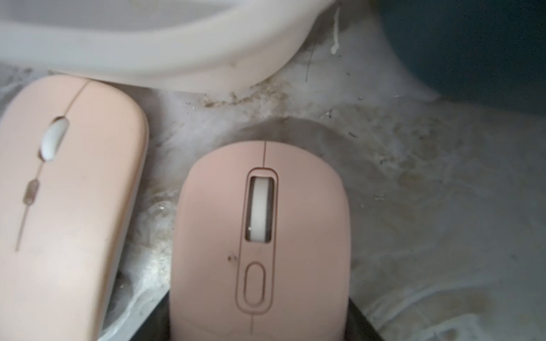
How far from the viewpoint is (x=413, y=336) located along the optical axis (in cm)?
10.5

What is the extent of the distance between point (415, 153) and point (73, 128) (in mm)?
131

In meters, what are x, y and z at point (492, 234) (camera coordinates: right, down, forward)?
(0.089, 0.024, 0.103)

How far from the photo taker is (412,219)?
0.103 metres

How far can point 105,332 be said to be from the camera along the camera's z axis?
102 millimetres

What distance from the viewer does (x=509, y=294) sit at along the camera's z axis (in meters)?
0.104

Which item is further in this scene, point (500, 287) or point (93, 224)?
point (500, 287)

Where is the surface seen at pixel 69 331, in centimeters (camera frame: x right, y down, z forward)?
(-7.6, 5.6, 8.3)

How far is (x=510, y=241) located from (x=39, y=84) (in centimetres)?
19.4

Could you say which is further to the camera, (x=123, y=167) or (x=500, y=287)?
(x=500, y=287)

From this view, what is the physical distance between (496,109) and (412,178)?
41 mm

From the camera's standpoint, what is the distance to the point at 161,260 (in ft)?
0.325

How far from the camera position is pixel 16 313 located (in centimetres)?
7.9

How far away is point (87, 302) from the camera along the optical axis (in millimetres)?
81

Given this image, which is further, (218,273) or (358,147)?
(358,147)

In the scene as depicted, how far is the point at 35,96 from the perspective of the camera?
0.080 m

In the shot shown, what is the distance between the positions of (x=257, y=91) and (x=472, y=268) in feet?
0.365

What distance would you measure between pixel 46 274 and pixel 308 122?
0.109 meters

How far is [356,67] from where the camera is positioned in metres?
0.099

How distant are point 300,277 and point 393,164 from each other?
0.061 m

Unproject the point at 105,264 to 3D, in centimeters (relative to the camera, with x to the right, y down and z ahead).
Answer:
(-6.0, 3.1, 8.1)
